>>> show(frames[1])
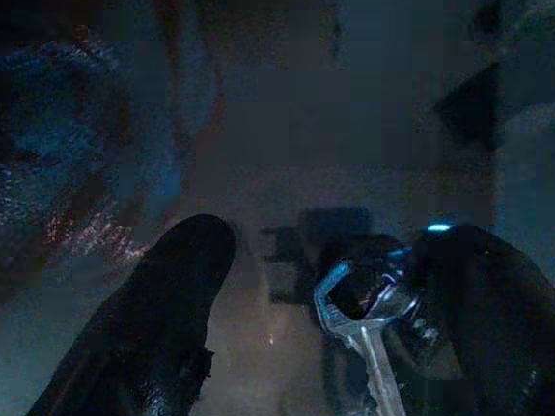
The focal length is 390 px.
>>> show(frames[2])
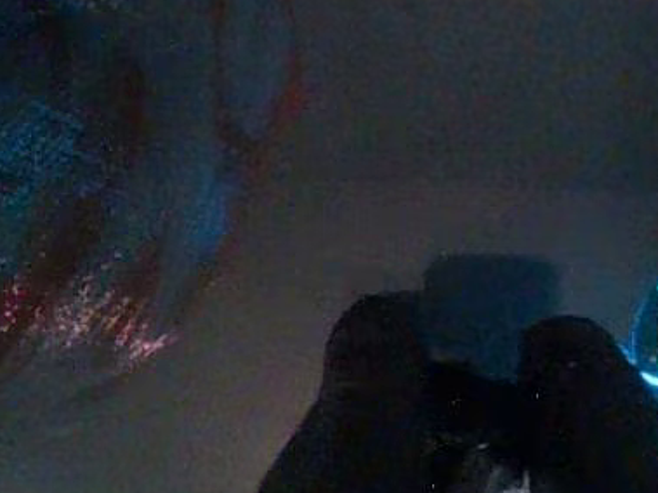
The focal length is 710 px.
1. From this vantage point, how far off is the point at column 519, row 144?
about 0.115 m
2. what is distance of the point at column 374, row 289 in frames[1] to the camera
about 0.094 m
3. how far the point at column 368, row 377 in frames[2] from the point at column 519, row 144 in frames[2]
about 0.056 m
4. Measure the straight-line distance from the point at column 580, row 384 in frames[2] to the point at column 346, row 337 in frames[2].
about 0.029 m
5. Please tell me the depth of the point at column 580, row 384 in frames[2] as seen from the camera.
about 0.077 m
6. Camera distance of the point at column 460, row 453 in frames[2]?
about 0.093 m
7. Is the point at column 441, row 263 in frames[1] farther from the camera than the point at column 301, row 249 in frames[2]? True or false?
false
